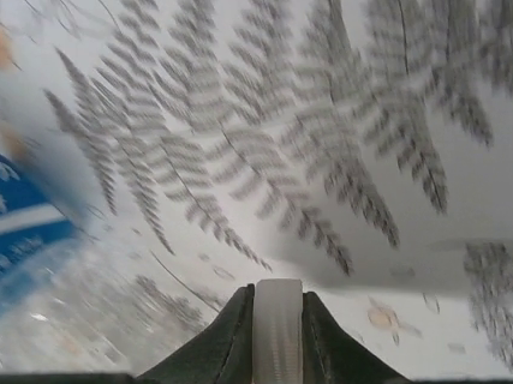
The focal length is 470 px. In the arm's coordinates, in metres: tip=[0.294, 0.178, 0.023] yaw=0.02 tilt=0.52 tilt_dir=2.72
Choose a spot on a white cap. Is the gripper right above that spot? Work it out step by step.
White cap: at (279, 334)
Where the gripper would land: (294, 277)
Offset right in the image ≈ 0.009 m, after correcting for the viewing angle (in raw pixels, the point is left of the landing spot)
Offset up in the image ≈ 0.004 m
Image right, in the arm's axes = (cos(yaw), sin(yaw)) = (cos(0.02), sin(0.02)) = (1.000, 0.020)
Image up, in the arm's axes = (-sin(yaw), cos(yaw)) = (-0.020, 1.000)
Move = offset right * image right + offset up * image up = 0.009 * (1.000, 0.020) + 0.004 * (-0.020, 1.000) = (0.009, 0.004) m
New position = tip + move = (0.294, 0.178) + (0.009, 0.004) = (0.303, 0.182) m
Distance to move = sqrt(0.009^2 + 0.004^2) = 0.010 m
Lined up (within 0.02 m)? 0.010 < 0.02, so yes
